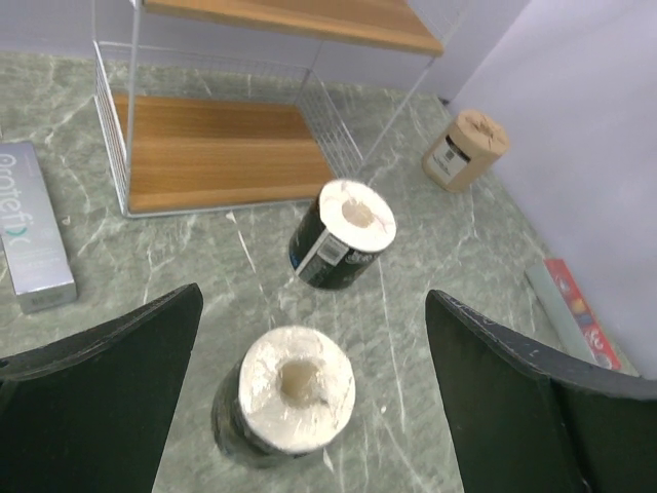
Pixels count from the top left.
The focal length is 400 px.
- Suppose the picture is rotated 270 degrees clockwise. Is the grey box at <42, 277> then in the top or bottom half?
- bottom
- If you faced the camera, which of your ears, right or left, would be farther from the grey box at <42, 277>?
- left
